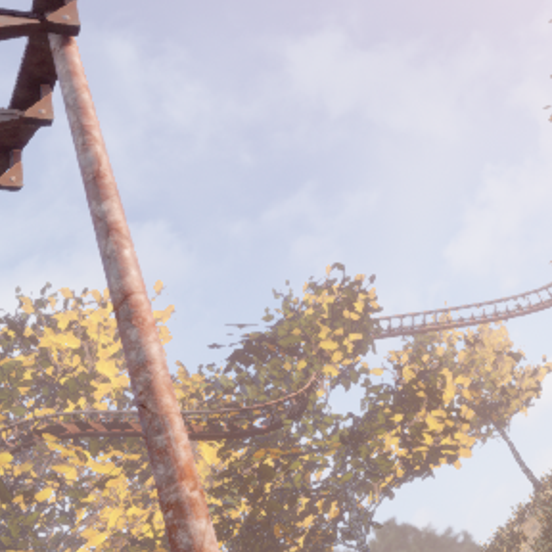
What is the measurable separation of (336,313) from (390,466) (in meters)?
9.60

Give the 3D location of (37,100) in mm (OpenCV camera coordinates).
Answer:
(-1824, -1444, 5221)

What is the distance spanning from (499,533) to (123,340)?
154ft

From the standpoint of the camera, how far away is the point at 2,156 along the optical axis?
5.88 meters

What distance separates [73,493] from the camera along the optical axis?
3871 cm

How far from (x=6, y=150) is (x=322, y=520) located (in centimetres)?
3684

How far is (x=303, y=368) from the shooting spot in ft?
115

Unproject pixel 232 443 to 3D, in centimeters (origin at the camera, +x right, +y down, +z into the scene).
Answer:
(-185, 905, 3814)

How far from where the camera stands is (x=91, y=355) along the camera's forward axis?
50068mm

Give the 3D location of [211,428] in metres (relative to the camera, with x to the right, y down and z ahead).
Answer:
(-2.49, 6.70, 31.38)

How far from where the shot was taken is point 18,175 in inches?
225

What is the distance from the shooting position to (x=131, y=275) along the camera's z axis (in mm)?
3187

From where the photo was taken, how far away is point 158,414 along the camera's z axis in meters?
2.80

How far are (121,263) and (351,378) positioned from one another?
34.3 m

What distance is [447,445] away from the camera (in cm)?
3267

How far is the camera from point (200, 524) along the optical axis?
2.57 meters

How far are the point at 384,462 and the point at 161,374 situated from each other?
2983cm
